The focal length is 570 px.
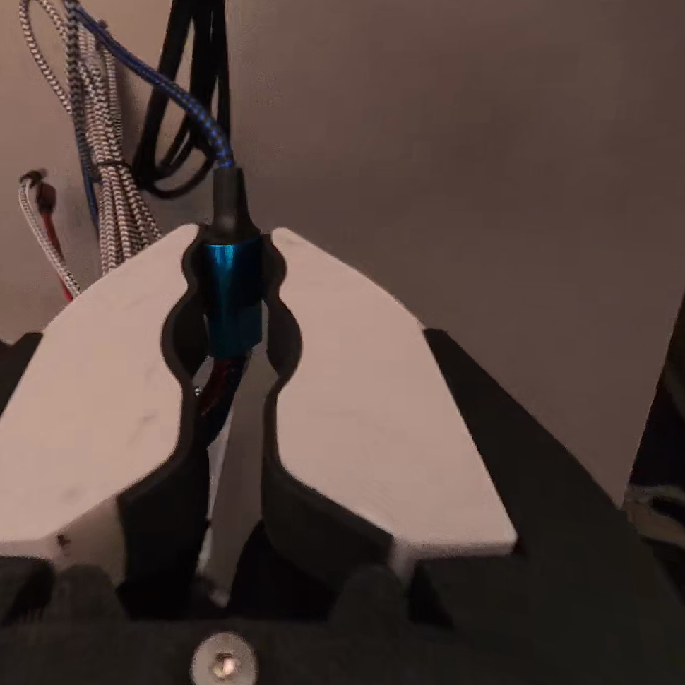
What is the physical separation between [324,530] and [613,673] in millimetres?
30

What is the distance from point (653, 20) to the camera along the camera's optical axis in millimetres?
294

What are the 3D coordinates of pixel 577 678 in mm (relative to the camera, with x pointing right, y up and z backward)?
(20, -30, -62)

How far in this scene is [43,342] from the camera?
0.085 meters

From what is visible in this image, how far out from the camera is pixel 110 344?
0.286 feet

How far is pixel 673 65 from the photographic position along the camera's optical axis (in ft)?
0.985

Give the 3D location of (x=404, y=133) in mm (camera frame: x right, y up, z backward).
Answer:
(27, 107, -281)

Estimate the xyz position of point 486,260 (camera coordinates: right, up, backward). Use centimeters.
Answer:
(6.7, 4.6, -30.2)

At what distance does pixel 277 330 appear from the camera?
0.333 feet

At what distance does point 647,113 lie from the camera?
0.994 feet

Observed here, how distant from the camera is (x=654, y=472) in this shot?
0.527 m

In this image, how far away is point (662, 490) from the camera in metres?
0.690

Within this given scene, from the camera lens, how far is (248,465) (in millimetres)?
300
